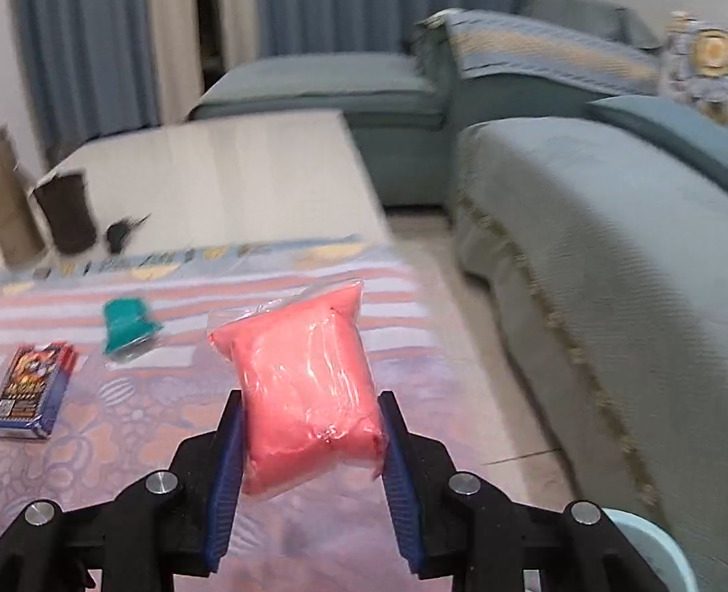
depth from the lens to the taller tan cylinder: 0.354 metres.
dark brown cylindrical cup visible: Yes.
